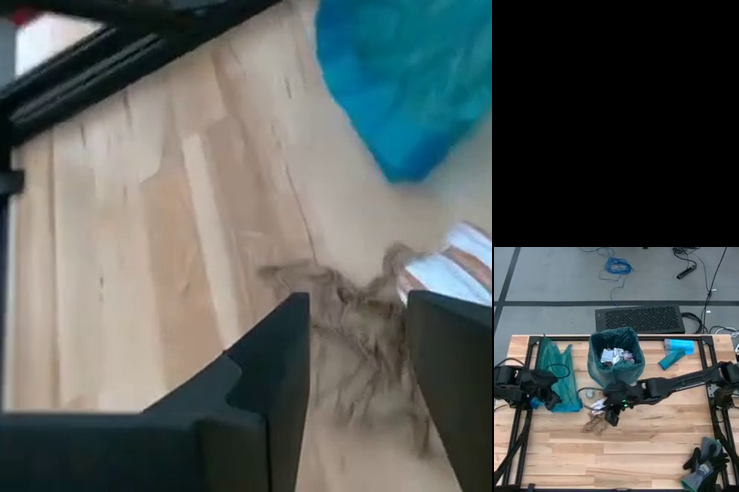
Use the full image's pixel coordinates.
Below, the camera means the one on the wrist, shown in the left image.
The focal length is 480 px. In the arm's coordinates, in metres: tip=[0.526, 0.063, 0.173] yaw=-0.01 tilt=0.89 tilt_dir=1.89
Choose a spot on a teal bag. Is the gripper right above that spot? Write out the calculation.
Teal bag: at (489, 45)
Spot straight below the gripper: (453, 399)
Error right in the image ≈ 0.048 m
Error up in the image ≈ 0.172 m
Image right, in the arm's axes = (cos(yaw), sin(yaw)) = (cos(-0.01), sin(-0.01)) = (1.000, -0.010)
Image up, in the arm's axes = (-sin(yaw), cos(yaw)) = (0.010, 1.000)
Move = error right × image right + error up × image up = 0.048 × (1.000, -0.010) + 0.172 × (0.010, 1.000) = (0.050, 0.172) m
Goal = tip + move = (0.526, 0.063) + (0.050, 0.172) = (0.576, 0.235) m
Distance to move = √(0.050² + 0.172²) = 0.179 m
Lined up (within 0.02 m)? 0.179 ≥ 0.02, so no
